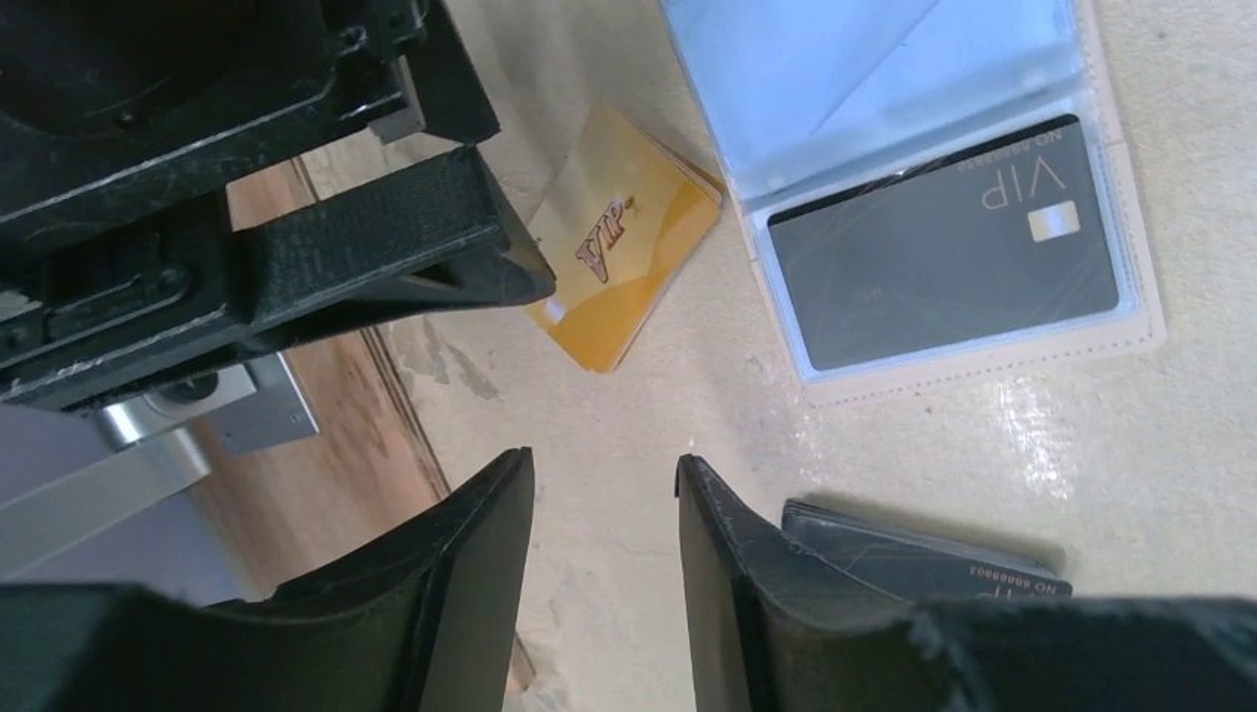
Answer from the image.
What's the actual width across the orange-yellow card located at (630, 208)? 5.6 centimeters.
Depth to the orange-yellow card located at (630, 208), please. 22.1 centimeters.
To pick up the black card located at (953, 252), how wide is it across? 5.5 centimeters.
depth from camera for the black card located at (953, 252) 18.6 centimeters.
